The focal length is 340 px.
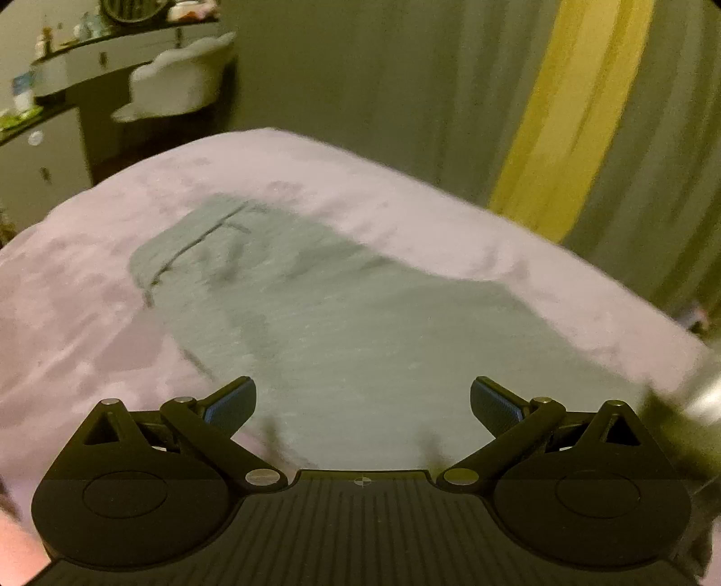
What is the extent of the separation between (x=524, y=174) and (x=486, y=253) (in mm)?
809

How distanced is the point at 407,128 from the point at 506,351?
1057 millimetres

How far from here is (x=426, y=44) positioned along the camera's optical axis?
0.897m

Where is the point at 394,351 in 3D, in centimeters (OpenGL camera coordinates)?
(2.4, -4.9, -29.9)

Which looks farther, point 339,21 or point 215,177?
point 339,21

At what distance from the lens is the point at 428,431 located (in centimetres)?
25.3

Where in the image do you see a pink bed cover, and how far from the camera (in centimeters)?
(90, 280), 27.3 centimeters

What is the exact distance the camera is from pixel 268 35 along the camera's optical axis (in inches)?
41.79

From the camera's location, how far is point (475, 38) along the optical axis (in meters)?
0.818

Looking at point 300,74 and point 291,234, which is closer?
point 291,234

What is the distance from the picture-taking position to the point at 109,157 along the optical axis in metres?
1.016

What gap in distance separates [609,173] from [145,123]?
1.851 meters

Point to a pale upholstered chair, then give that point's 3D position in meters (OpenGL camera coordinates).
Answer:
[180, 81], at (-0.705, 0.813, -0.936)

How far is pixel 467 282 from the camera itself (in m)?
0.364

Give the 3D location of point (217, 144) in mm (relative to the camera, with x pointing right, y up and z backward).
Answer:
(-279, 284, -536)

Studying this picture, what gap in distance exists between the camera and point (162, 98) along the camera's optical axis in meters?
0.949

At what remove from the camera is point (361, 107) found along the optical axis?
3.753 feet

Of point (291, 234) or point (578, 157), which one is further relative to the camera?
point (578, 157)

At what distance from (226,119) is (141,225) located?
1395 mm
